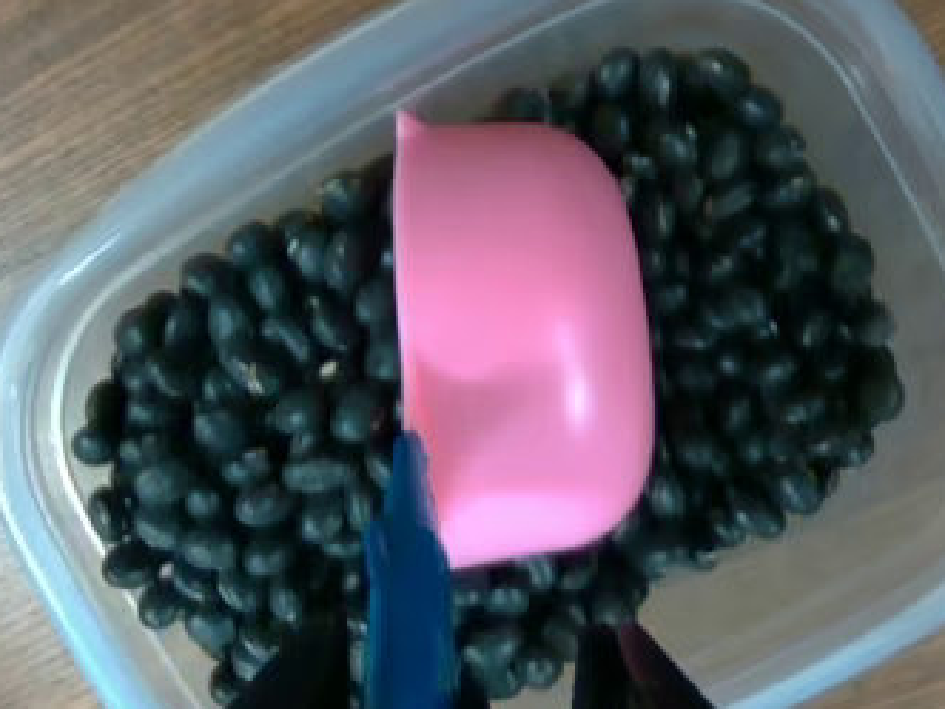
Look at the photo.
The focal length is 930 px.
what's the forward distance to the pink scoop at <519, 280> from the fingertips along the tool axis approx. 1.9 inches
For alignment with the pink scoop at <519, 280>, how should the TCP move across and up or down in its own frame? 0.2 inches right, then 0.9 inches up
